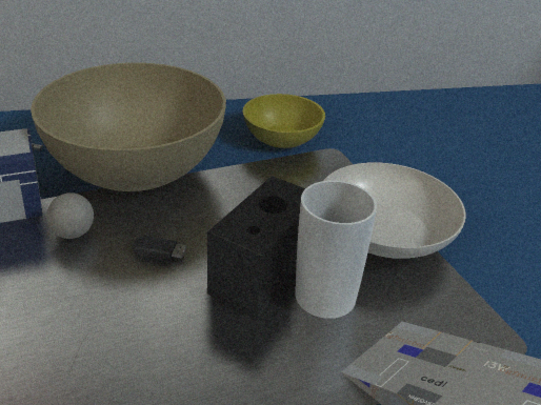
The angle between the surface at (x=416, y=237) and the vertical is 90 deg.
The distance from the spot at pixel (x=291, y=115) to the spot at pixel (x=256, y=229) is 28.5 cm.
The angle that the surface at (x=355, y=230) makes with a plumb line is 1 deg.
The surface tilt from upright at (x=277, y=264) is 0 deg.
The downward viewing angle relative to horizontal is 36 deg.
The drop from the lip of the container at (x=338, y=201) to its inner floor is 9.1 cm.
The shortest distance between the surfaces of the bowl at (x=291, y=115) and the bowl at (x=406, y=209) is 8.0 cm.
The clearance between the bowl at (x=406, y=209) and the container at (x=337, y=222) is 1.3 cm.
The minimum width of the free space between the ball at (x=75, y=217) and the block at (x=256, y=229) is 12.2 cm.
